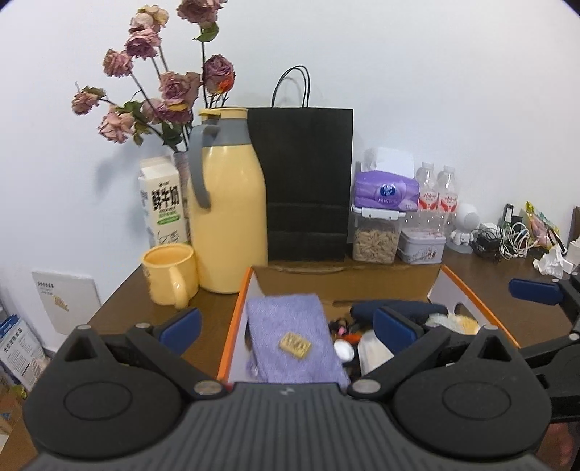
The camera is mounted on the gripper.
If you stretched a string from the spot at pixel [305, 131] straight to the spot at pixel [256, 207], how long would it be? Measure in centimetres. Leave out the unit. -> 19.4
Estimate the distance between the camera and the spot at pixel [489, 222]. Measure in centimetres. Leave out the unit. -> 67.8
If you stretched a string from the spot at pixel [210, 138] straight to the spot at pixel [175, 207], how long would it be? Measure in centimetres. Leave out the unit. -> 18.8
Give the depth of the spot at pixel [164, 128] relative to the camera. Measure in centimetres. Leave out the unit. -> 48.6
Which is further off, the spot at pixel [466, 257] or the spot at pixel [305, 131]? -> spot at pixel [466, 257]
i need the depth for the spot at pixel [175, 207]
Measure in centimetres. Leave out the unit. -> 51.8
